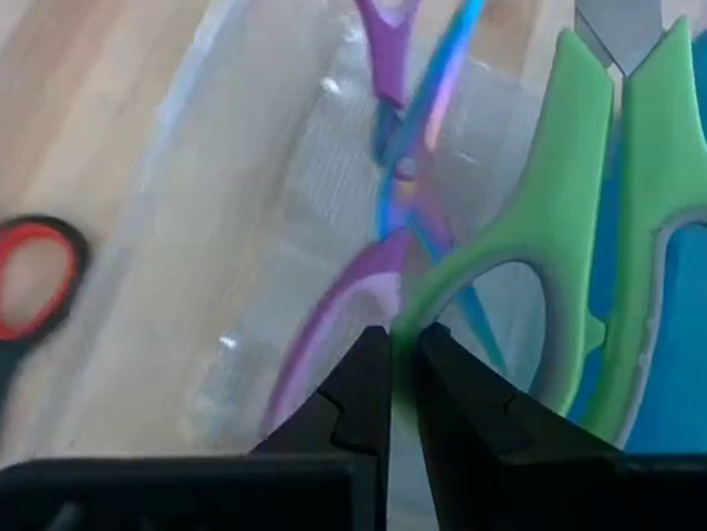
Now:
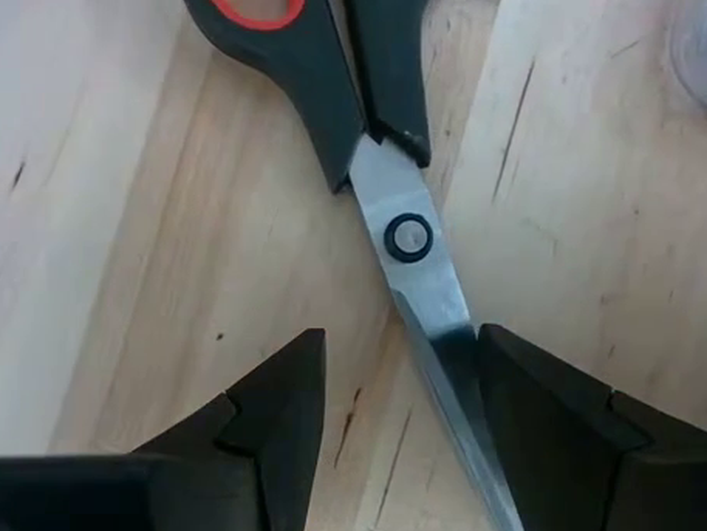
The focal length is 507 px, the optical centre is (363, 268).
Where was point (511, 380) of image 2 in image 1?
on the gripper
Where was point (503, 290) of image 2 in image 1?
out of view
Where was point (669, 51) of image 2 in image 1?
[184, 409]
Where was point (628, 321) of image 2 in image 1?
out of view
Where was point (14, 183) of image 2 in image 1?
out of view
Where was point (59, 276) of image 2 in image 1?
out of view
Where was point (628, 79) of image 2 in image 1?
[153, 428]
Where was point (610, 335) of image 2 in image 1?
out of view
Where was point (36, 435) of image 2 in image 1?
out of view
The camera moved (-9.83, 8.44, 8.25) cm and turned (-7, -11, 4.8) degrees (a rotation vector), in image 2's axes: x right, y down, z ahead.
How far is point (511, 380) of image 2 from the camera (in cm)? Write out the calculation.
Match in image 1: it moves with the camera, so can't triangulate
Depth by eye ≈ 8.7 cm
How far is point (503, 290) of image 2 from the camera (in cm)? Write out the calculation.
Match in image 1: out of view, so can't triangulate
Depth by eye ≈ 11.4 cm
